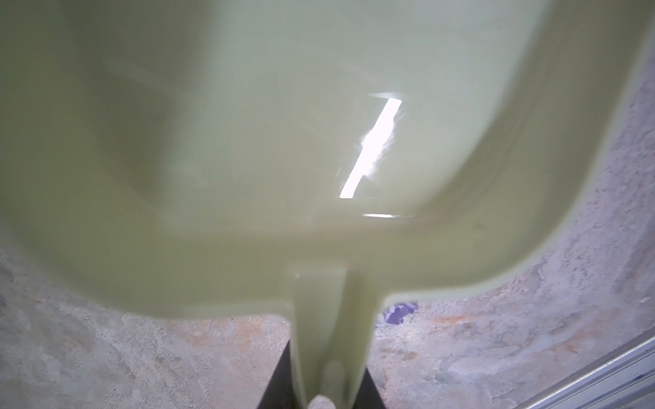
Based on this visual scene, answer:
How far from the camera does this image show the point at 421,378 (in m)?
0.19

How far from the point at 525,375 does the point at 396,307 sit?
14.2 centimetres

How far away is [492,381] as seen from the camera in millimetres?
190

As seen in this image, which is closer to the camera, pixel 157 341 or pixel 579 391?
pixel 157 341

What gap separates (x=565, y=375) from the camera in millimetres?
189

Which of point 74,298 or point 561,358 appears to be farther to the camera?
point 561,358

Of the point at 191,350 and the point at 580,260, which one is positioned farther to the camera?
the point at 191,350

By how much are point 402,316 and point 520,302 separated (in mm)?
77

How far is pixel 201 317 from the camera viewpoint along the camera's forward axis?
0.12 meters

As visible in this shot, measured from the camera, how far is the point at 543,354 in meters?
0.17

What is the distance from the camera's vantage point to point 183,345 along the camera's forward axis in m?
0.16

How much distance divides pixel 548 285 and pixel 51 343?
1.103 ft

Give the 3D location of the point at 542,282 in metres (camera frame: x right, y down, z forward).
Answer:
(0.141, 0.037, 0.142)

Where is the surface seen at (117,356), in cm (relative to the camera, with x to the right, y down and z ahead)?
(-14.6, 9.5, 16.8)

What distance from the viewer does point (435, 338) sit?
165mm

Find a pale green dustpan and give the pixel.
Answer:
(248, 141)

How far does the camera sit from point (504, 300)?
14.8cm

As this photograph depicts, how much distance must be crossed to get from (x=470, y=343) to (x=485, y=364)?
3.3 cm
